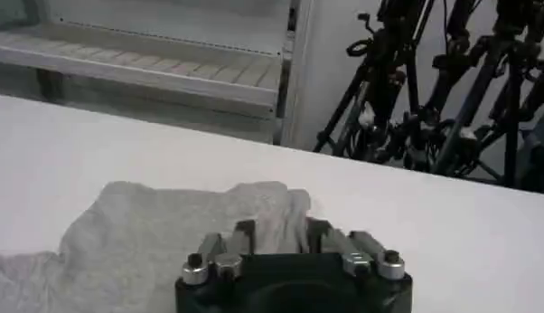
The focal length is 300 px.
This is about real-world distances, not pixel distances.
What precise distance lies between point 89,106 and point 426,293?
4.327 feet

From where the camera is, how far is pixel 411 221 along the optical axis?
254 millimetres

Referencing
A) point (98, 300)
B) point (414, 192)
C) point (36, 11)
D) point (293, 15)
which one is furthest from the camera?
point (36, 11)

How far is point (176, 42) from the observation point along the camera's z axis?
1033mm

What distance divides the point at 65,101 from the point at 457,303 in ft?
4.62

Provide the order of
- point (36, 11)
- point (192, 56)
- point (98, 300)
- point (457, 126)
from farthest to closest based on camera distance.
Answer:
point (36, 11), point (192, 56), point (457, 126), point (98, 300)

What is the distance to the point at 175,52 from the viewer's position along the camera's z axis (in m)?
0.93

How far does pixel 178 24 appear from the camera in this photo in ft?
3.39

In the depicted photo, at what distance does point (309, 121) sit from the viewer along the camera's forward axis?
117.7 cm

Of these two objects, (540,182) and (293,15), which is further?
(540,182)

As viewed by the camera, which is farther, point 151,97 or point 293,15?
point 151,97

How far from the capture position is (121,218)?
0.707 feet

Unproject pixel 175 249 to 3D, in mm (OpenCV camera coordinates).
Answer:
(-64, 62, 198)

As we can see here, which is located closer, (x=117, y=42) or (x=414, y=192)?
(x=414, y=192)

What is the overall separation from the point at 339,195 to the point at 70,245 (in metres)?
0.21

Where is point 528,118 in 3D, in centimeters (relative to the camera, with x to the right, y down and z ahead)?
(78.3, -11.4, 89.5)

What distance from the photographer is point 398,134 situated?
0.82m

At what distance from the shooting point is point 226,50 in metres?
1.02

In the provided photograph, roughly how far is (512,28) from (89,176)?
0.91 metres

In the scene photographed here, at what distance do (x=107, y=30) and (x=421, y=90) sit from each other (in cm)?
113.9

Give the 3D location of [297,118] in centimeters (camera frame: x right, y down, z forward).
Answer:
(10.2, -15.1, 118.7)

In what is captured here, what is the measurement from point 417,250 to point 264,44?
92.1cm

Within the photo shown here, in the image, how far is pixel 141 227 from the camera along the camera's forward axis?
0.21 metres
